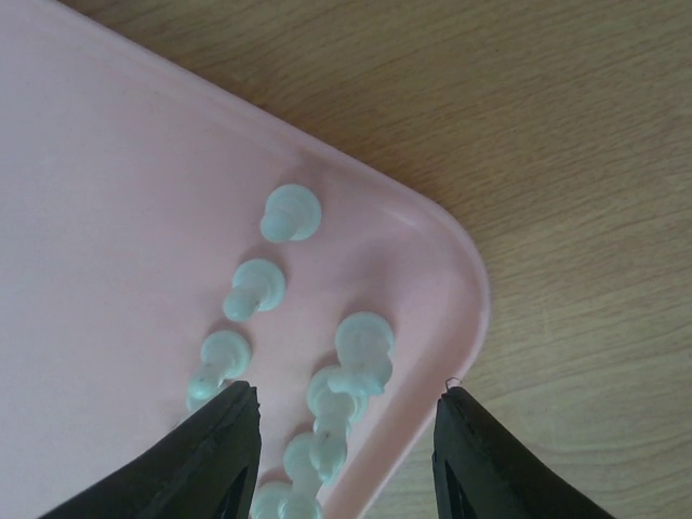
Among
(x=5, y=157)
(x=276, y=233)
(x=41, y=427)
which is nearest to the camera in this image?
(x=276, y=233)

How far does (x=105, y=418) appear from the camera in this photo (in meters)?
0.148

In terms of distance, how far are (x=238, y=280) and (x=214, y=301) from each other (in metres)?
0.014

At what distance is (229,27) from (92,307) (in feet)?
0.318

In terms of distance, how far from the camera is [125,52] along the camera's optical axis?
0.368 feet

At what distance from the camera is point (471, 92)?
0.111 meters

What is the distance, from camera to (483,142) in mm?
114

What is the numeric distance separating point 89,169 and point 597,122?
144 millimetres

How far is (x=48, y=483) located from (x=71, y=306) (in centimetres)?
7.6

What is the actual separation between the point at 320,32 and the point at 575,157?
76mm

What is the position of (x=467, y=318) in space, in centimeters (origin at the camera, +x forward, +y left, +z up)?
(12.1, -3.5, -1.7)

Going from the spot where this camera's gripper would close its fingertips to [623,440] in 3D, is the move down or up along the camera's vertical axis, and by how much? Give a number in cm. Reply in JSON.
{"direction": "down", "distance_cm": 2.4}

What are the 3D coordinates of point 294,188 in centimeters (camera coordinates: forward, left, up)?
(11.8, 1.4, 1.9)

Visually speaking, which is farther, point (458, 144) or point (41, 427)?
point (41, 427)

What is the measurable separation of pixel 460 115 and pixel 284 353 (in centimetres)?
8.7

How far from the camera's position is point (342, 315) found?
129 mm

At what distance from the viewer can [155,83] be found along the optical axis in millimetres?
116

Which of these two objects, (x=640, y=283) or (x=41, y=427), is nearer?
(x=640, y=283)

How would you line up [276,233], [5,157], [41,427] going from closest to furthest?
[276,233] < [5,157] < [41,427]

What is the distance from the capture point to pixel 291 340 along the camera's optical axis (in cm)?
13.3

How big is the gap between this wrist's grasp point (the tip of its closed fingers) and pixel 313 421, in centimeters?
5.1

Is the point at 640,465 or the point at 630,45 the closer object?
the point at 630,45

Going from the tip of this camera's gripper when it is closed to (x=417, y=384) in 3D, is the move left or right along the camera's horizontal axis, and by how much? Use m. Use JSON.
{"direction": "right", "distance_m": 0.021}

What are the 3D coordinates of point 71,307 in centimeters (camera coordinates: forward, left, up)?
(13.8, 9.0, -1.6)

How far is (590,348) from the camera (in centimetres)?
12.6

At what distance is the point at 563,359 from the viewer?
0.419 feet

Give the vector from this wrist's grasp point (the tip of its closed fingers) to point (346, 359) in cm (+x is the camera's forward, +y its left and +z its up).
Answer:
(3.4, 0.1, 0.3)
